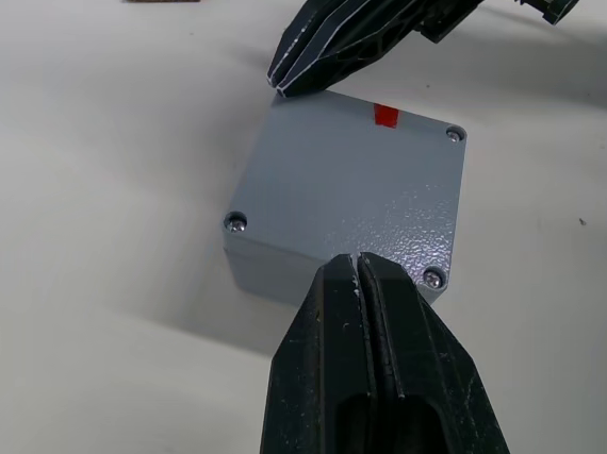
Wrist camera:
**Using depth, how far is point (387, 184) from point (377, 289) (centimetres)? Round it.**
7 cm

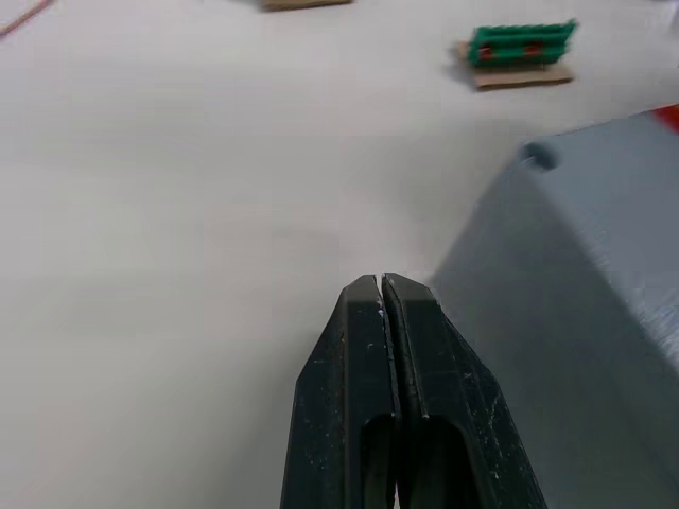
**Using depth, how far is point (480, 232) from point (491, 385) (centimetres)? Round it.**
4 cm

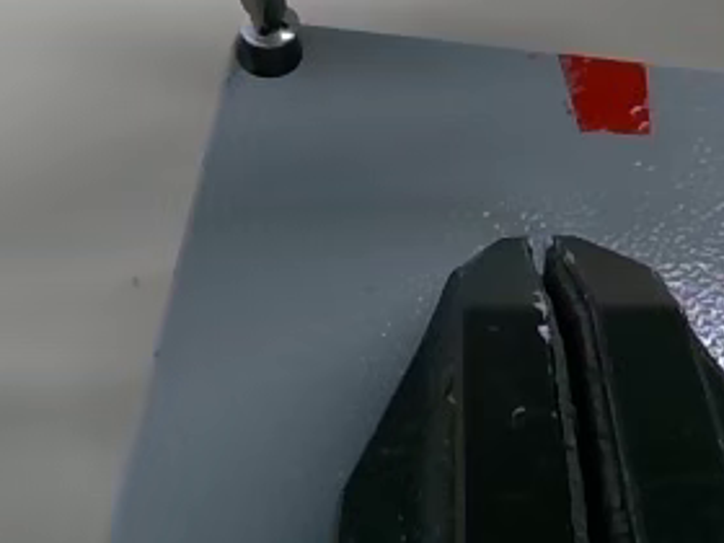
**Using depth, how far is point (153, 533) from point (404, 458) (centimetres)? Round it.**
3 cm

